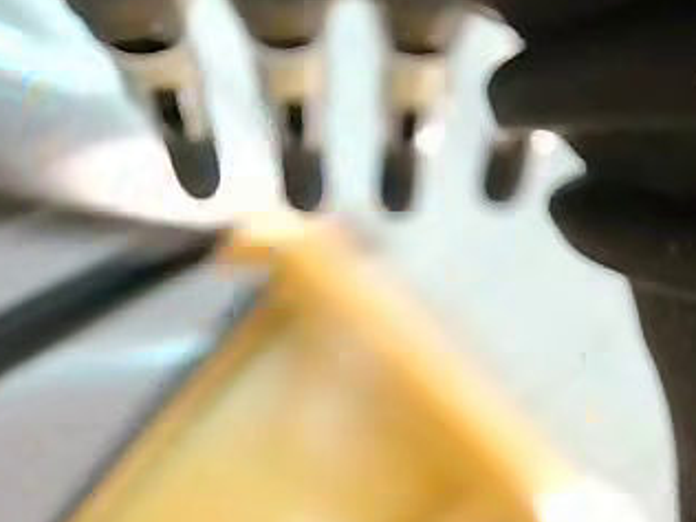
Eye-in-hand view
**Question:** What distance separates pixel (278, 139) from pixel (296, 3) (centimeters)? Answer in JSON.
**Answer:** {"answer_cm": 6.5}

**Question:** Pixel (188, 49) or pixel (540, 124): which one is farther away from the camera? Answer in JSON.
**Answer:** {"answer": "pixel (188, 49)"}

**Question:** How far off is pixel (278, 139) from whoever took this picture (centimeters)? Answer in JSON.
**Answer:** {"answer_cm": 16.4}

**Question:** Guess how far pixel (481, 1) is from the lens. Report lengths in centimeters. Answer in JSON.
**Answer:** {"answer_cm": 7.3}

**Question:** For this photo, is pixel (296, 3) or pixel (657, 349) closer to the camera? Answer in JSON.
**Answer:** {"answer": "pixel (657, 349)"}

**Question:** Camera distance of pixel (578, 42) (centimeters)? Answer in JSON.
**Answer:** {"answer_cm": 6.2}

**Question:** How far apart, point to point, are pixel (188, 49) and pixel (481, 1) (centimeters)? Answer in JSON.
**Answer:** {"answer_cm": 8.4}

